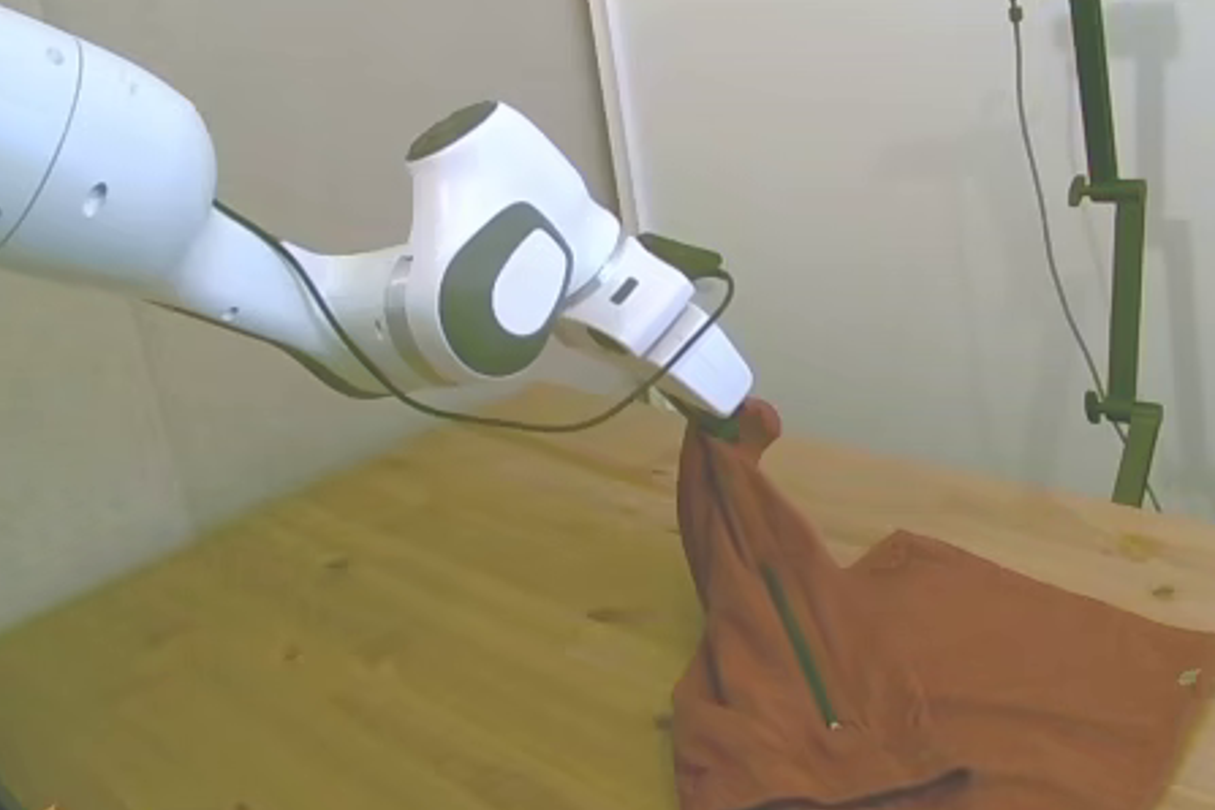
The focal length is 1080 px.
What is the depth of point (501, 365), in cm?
64.7
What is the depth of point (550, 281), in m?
0.665
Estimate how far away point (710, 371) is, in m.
0.726
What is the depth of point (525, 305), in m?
0.649
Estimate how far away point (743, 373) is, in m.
0.741
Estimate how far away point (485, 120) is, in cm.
67.2
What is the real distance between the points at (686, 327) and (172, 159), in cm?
33.8
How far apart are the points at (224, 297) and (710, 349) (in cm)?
30.2
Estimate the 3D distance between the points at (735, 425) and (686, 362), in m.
0.167
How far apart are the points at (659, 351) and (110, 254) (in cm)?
33.6
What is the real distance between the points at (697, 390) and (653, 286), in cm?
7.5
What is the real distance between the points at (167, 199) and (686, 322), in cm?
33.5
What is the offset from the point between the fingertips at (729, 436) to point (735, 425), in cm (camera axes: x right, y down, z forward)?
0.4, -1.0, -1.1
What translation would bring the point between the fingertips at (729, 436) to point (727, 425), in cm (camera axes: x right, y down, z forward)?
-0.3, -1.1, -1.8
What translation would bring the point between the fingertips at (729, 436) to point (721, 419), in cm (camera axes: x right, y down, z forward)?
-0.7, -1.7, -2.4
